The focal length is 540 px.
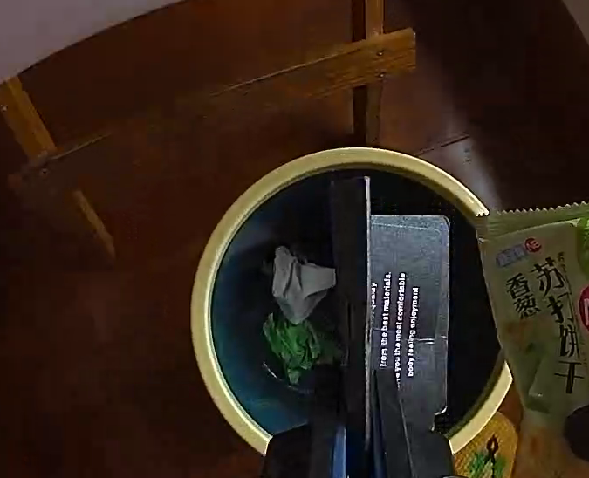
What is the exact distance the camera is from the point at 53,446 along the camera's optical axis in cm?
61.8

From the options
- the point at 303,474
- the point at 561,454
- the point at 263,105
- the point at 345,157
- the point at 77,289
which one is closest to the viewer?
the point at 303,474

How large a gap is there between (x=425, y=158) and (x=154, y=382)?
46.1cm

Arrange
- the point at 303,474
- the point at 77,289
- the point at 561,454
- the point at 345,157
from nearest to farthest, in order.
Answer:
the point at 303,474 → the point at 561,454 → the point at 345,157 → the point at 77,289

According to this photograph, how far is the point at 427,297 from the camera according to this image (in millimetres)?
141

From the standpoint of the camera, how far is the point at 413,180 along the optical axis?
40.9 centimetres

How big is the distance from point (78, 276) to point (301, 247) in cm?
30.2

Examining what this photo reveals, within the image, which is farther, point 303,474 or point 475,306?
point 475,306

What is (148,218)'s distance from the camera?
680 mm

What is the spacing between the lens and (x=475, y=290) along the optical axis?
16.08 inches

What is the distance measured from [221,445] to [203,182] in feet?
1.095

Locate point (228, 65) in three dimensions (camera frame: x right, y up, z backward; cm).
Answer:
(-9.6, 24.3, -73.1)

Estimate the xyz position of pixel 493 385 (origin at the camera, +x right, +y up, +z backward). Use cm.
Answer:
(14.3, -10.6, -36.3)

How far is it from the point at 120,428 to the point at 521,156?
0.662 m

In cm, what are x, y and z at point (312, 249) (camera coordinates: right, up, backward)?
(2.0, -1.1, -58.6)

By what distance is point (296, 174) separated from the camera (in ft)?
1.329

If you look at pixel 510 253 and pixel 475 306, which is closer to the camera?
pixel 510 253

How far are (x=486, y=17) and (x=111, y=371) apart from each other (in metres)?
0.751

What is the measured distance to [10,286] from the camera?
650 mm

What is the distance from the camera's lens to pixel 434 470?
8.4 centimetres

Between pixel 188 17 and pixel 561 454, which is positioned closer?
pixel 561 454

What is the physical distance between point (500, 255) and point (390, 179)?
0.249 meters

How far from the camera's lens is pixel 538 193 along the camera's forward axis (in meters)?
0.715
